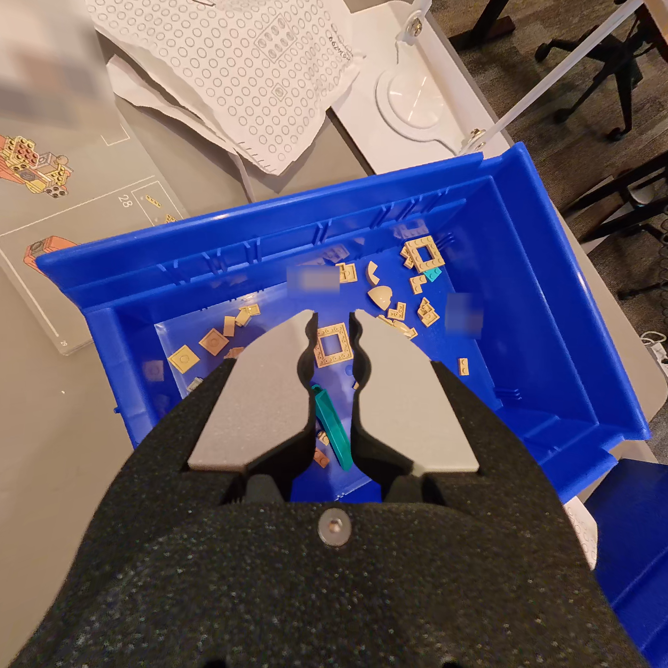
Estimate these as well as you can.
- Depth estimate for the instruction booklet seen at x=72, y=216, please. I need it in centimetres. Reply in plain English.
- Depth: 20.9 centimeters.
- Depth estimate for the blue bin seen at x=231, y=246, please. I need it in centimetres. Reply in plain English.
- Depth: 15.9 centimeters.
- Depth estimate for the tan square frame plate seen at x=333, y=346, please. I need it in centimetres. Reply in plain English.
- Depth: 24.2 centimeters.
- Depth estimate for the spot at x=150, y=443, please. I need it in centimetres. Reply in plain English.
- Depth: 6.7 centimeters.
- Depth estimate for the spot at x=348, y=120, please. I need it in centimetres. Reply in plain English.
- Depth: 27.4 centimeters.
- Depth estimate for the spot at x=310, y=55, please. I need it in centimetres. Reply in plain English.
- Depth: 22.7 centimeters.
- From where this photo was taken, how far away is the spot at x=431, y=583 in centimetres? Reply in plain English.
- That's 4.3 centimeters.
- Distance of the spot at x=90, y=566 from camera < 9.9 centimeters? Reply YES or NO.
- YES
